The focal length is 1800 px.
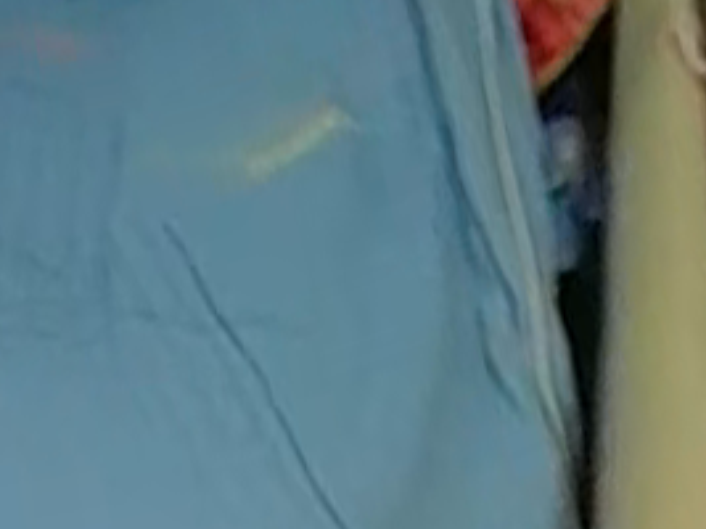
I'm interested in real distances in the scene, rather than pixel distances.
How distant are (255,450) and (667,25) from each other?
1.163ft

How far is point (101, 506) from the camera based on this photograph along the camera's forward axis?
48.49 inches

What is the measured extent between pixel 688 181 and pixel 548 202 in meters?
0.293

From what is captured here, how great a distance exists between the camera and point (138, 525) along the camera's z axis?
1251 millimetres

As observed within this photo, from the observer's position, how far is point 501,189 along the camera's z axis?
1.173 m

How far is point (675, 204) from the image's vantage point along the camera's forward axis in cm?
89.4

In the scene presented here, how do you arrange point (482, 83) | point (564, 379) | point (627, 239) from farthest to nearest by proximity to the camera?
point (482, 83) → point (564, 379) → point (627, 239)

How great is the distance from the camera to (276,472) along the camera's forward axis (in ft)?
3.631

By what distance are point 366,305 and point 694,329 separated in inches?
10.19

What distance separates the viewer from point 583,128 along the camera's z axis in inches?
46.93

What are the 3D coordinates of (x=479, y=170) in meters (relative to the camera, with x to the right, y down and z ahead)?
(0.082, -0.061, 1.163)

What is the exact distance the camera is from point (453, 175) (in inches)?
45.45

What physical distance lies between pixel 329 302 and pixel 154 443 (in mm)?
157

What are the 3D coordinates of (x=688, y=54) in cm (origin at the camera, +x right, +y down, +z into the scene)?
(17.8, -11.2, 94.5)

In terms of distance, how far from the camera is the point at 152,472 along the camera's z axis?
117.5 cm

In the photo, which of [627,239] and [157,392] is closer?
[627,239]

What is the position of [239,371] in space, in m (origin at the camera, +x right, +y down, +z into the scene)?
(-0.064, 0.061, 1.033)

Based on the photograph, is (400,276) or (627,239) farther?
(400,276)

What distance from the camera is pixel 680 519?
2.830 ft

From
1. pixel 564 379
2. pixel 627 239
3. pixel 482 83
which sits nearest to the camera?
pixel 627 239

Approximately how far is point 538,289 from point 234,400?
19.6 centimetres

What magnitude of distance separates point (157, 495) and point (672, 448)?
1.460ft
